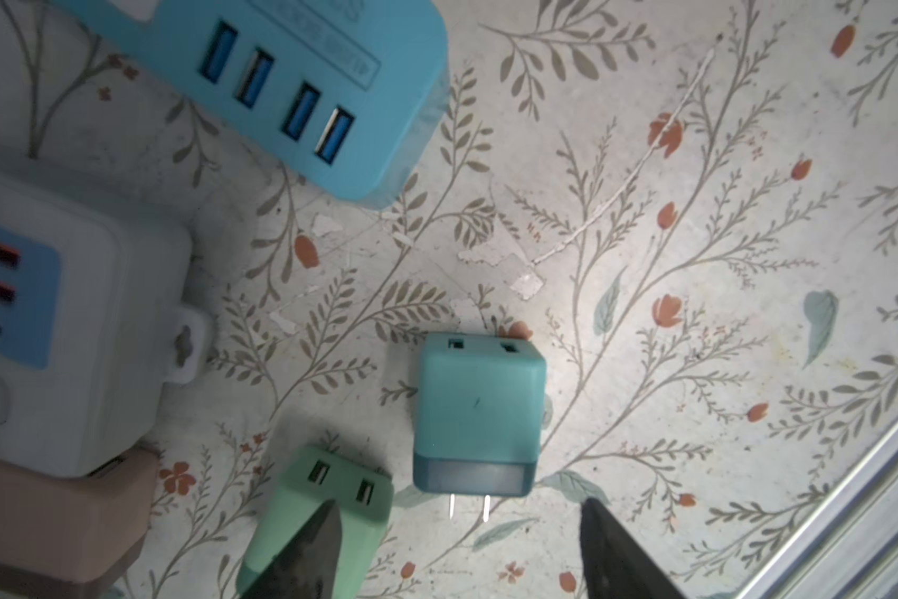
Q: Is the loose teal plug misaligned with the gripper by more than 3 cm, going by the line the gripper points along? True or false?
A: false
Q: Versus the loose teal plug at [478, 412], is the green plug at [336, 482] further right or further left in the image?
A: left
